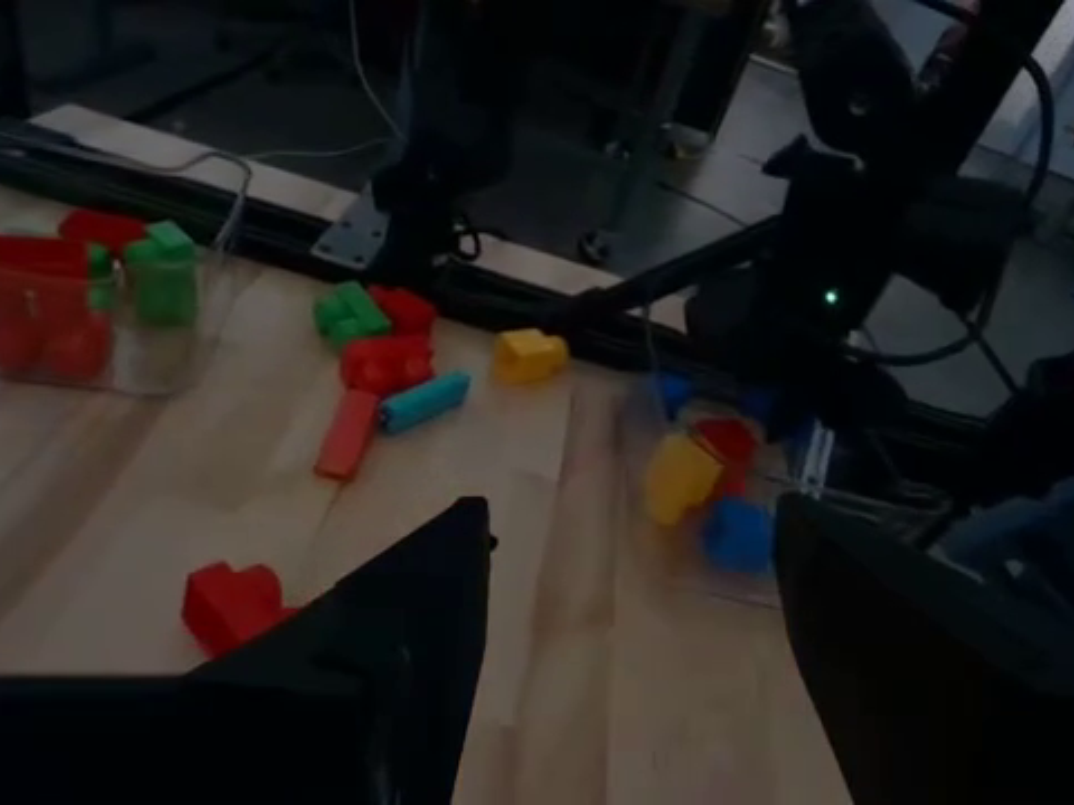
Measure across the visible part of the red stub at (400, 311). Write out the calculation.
Real size ≈ 5.2 cm
Opposite edges: (372, 297), (430, 326)
Size in pixels = √((430 - 372)² + (326 - 297)²) = 65 px
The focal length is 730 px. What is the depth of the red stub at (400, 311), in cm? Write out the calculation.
Distance = focal length × real size / size in pixels = 730 × 5.2 / 65 = 58.4 cm
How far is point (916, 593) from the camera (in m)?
0.073
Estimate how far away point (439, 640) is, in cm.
7.8
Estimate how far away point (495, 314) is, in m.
0.637
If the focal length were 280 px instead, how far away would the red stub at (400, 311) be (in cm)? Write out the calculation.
Distance = focal length × real size / size in pixels = 280 × 5.2 / 65 = 22.4 cm
